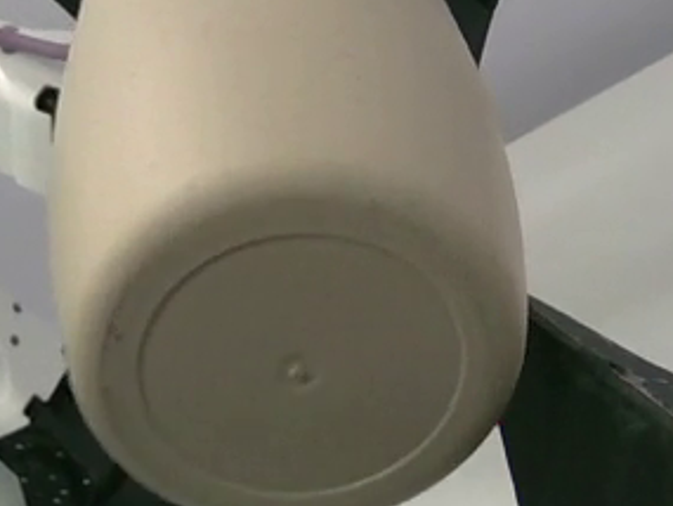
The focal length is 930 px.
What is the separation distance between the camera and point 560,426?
124mm

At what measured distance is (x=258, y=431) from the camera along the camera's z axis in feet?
0.362

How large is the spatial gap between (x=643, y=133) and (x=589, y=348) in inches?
25.48

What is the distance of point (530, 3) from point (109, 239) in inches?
30.41

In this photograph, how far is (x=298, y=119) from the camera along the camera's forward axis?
10.1cm

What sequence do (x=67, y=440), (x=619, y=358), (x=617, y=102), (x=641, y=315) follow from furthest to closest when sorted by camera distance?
(x=617, y=102), (x=641, y=315), (x=67, y=440), (x=619, y=358)

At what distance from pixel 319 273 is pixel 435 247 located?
0.041 feet

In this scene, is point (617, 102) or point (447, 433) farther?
point (617, 102)

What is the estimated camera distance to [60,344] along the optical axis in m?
0.546

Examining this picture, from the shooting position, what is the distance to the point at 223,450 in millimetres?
111

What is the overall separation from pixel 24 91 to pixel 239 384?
0.311m

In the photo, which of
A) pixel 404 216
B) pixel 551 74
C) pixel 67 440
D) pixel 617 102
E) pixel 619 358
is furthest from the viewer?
pixel 551 74

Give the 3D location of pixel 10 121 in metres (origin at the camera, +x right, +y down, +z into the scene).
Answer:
(-0.141, -0.056, 0.385)

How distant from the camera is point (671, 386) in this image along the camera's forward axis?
4.32 inches

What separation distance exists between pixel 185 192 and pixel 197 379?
2.3 cm

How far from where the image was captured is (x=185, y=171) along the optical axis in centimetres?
9.8

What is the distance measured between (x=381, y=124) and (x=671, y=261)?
54.3cm

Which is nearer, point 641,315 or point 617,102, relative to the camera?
point 641,315

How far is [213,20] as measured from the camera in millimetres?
120

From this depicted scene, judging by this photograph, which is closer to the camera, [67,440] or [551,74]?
[67,440]

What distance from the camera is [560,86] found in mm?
855

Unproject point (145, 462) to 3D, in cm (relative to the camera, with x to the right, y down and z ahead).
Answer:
(-2.3, 2.5, 11.1)

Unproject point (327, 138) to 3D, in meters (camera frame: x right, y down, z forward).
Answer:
(-0.001, -0.012, 0.099)
